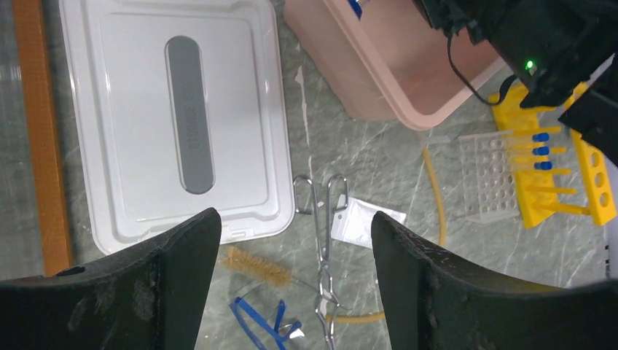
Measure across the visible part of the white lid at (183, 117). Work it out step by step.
Real size ≈ 21.2 cm
Endpoints: (78, 128), (283, 107)
Size in the image = √((283 - 78)² + (128 - 107)²) = 206 px
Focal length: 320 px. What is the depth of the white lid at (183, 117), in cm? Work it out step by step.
Depth = focal length × real size / size in the image = 320 × 21.2 / 206 = 32.9 cm
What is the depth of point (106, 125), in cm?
31.7
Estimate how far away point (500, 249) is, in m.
0.520
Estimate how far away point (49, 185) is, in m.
0.295
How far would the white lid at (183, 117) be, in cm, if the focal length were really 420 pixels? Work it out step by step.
Depth = focal length × real size / size in the image = 420 × 21.2 / 206 = 43.2 cm
